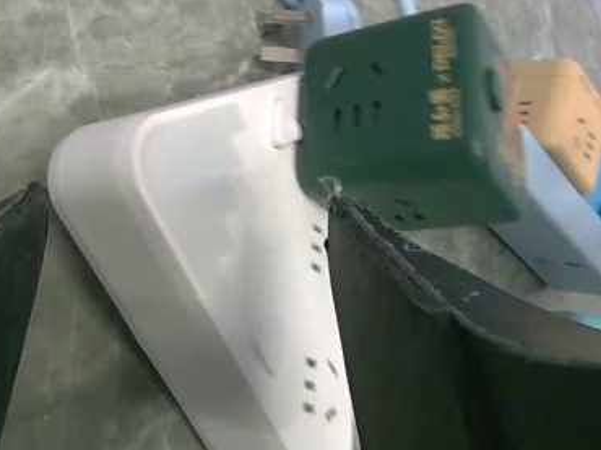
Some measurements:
> Stitching this image onto the left end of a panorama, would the blue cube @ 579,215 sit nearer the stitch line than the far edge?
yes
> Suppose someone stood far beyond both objects, looking straight back toward the camera. Which would be nearer to them, the orange cube @ 562,111 or the white strip @ 213,291?
the orange cube
> In the camera image, which way should you not move to go from the white strip @ 213,291 toward the green cube @ 400,119, right or left?
left
> If the photo were rotated 360 degrees, which side would the blue cube @ 579,215 end up on, left or right?
right
> If the white strip @ 213,291 were pushed directly away from the green cube @ 400,119, would it move to the right or left in the image?
left
> Which way should the orange cube @ 562,111 slide to get closer to the centre of the photo, left or right?
left
